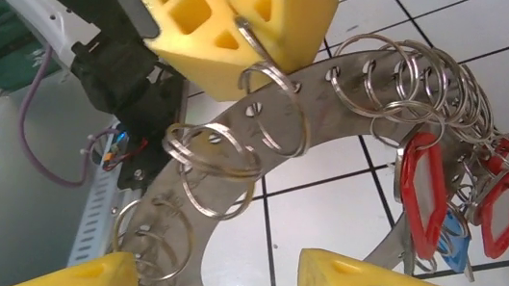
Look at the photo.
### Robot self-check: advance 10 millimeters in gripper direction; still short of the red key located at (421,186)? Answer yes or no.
Yes

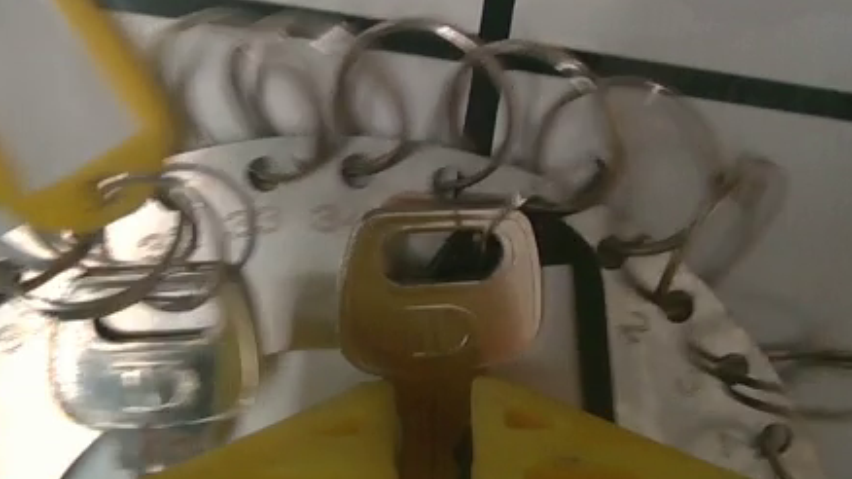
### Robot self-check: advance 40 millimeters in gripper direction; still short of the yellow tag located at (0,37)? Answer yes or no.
No

